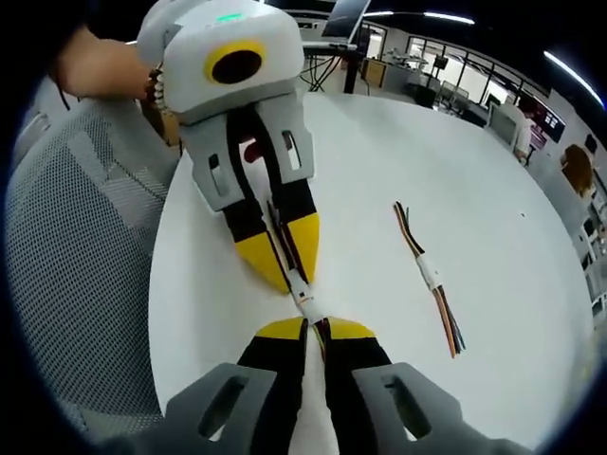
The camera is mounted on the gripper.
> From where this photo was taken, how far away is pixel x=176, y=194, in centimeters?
Around 19.2 cm.
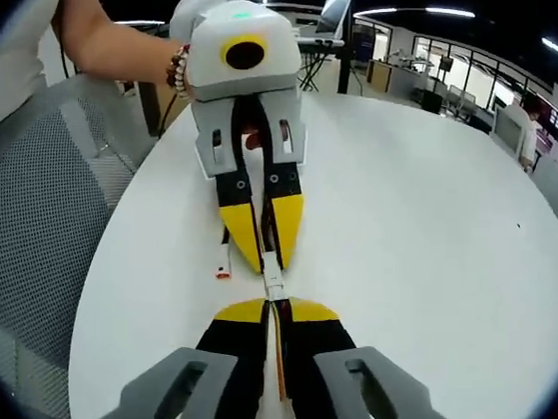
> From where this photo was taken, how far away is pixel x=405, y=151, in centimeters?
Around 29.1 cm.
